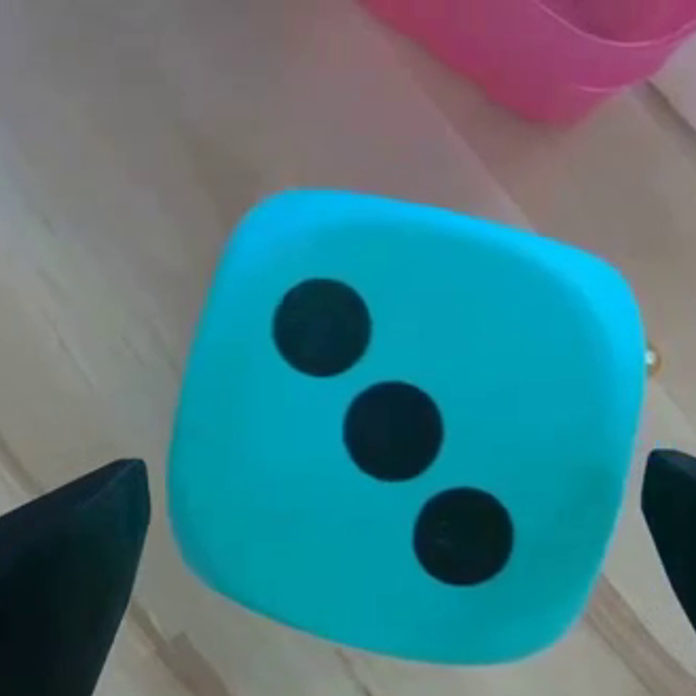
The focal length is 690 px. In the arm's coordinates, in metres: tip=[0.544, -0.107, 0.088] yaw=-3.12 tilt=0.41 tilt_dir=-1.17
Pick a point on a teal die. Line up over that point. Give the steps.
Teal die: pixel (405, 430)
Spot straight below the gripper: (415, 484)
Gap right in the image ~ -0.002 m
Gap up in the image ~ 0.010 m
Image right, in the arm's axes = (cos(yaw), sin(yaw)) = (cos(-3.12), sin(-3.12)) = (-1.000, -0.022)
Image up, in the arm's axes = (-sin(yaw), cos(yaw)) = (0.022, -1.000)
Move = gap right * image right + gap up * image up = -0.002 * (-1.000, -0.022) + 0.010 * (0.022, -1.000) = (0.002, -0.010) m
New position = tip + move = (0.544, -0.107) + (0.002, -0.010) = (0.546, -0.117) m
Length of the move = sqrt(0.002**2 + (-0.010)**2) = 0.010 m
Lined up already (within 0.02 m)? 0.010 < 0.02, so yes
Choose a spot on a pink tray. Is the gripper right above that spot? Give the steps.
Pink tray: pixel (551, 53)
Spot straight below the gripper: (415, 484)
Gap right in the image ~ 0.027 m
Gap up in the image ~ 0.086 m
Image right, in the arm's axes = (cos(yaw), sin(yaw)) = (cos(-3.12), sin(-3.12)) = (-1.000, -0.022)
Image up, in the arm's axes = (-sin(yaw), cos(yaw)) = (0.022, -1.000)
Move = gap right * image right + gap up * image up = 0.027 * (-1.000, -0.022) + 0.086 * (0.022, -1.000) = (-0.025, -0.087) m
New position = tip + move = (0.544, -0.107) + (-0.025, -0.087) = (0.519, -0.194) m
Length of the move = sqrt((-0.025)**2 + (-0.087)**2) = 0.091 m
Lined up (within 0.02 m)? 0.091 >= 0.02, so no
